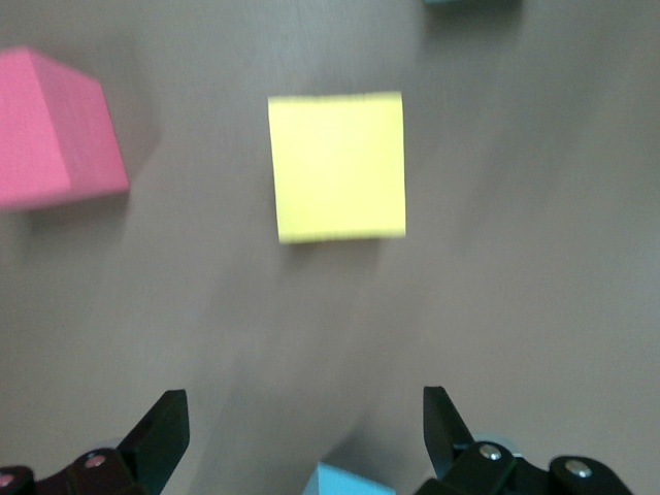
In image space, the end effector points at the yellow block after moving up.
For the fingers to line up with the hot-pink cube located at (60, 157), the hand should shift 10.9 centimeters left.
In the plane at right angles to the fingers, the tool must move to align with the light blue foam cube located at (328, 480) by 0.9 centimeters right and 10.0 centimeters down.
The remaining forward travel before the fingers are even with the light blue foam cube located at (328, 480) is 8.2 centimeters.
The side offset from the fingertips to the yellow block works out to 1.3 centimeters right.
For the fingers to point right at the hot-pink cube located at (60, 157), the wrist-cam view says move up.
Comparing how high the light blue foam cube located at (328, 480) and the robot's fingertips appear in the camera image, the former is lower.
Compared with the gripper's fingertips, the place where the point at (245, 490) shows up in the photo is lower.
